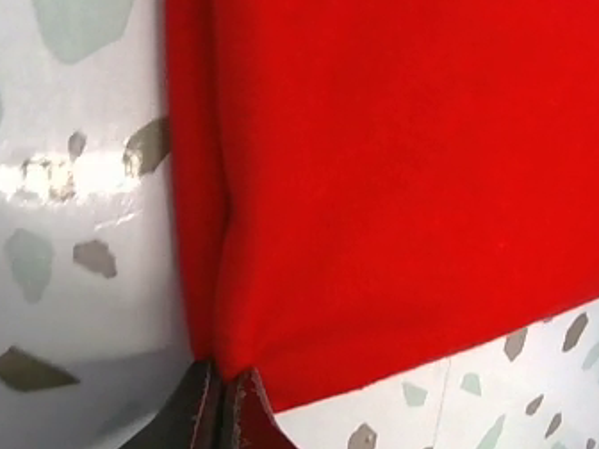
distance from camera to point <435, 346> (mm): 198
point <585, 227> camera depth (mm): 228
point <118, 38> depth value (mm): 117
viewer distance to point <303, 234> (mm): 148
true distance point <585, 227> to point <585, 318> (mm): 50
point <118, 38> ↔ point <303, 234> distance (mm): 55
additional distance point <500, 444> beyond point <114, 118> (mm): 131
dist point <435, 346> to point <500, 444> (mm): 79
